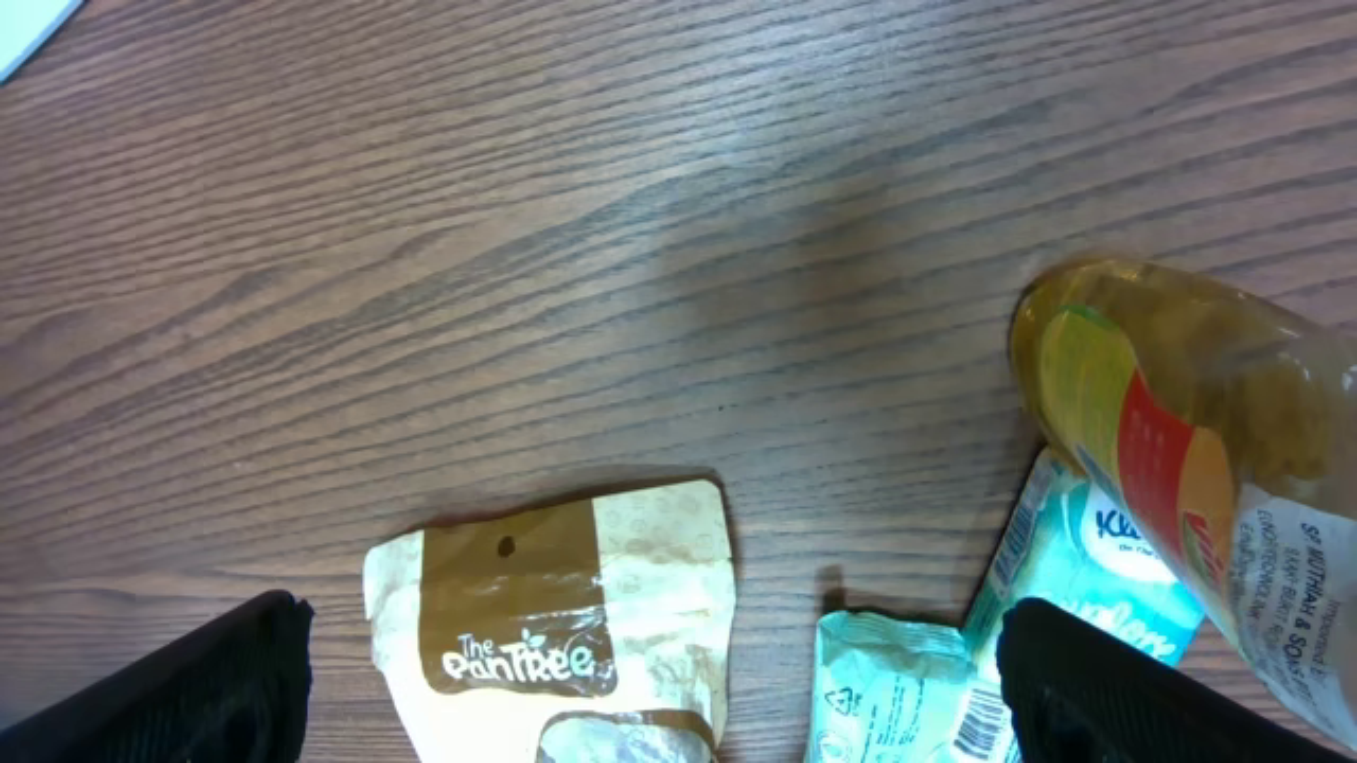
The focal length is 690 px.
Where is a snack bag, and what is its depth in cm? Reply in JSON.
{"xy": [554, 611], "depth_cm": 23.2}
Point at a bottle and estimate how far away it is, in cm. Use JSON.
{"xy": [1190, 388], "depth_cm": 11.7}
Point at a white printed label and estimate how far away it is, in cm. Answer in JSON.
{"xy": [1294, 571], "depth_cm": 8.8}
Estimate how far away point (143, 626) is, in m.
0.322
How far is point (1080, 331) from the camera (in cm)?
16.4
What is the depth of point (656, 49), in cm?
20.1
